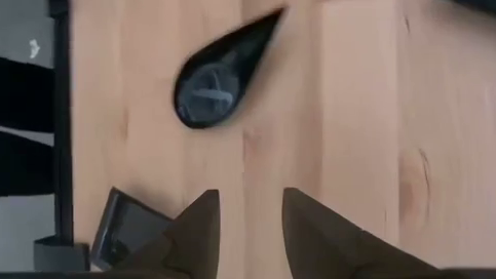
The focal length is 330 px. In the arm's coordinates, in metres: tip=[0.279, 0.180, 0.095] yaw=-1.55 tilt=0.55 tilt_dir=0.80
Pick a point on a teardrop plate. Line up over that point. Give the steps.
Teardrop plate: pixel (222, 66)
Going straight down, the gripper lands at: (304, 180)
Gap right in the image ~ -0.047 m
Gap up in the image ~ 0.070 m
Image right, in the arm's axes = (cos(yaw), sin(yaw)) = (cos(-1.55), sin(-1.55)) = (0.021, -1.000)
Image up, in the arm's axes = (-sin(yaw), cos(yaw)) = (1.000, 0.021)
Move = gap right * image right + gap up * image up = -0.047 * (0.021, -1.000) + 0.070 * (1.000, 0.021) = (0.069, 0.048) m
New position = tip + move = (0.279, 0.180) + (0.069, 0.048) = (0.348, 0.228) m
Length of the move = sqrt(0.069**2 + 0.048**2) = 0.084 m
Lined up before moving (within 0.02 m)? 0.084 >= 0.02, so no
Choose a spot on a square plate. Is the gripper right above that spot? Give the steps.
Square plate: pixel (123, 228)
Going straight down, the gripper lands at: (304, 180)
Gap right in the image ~ -0.122 m
Gap up in the image ~ -0.035 m
Image right, in the arm's axes = (cos(yaw), sin(yaw)) = (cos(-1.55), sin(-1.55)) = (0.021, -1.000)
Image up, in the arm's axes = (-sin(yaw), cos(yaw)) = (1.000, 0.021)
Move = gap right * image right + gap up * image up = -0.122 * (0.021, -1.000) + (-0.035) * (1.000, 0.021) = (-0.038, 0.121) m
New position = tip + move = (0.279, 0.180) + (-0.038, 0.121) = (0.241, 0.301) m
Length of the move = sqrt((-0.038)**2 + 0.121**2) = 0.127 m
Lined up (within 0.02 m)? 0.127 >= 0.02, so no
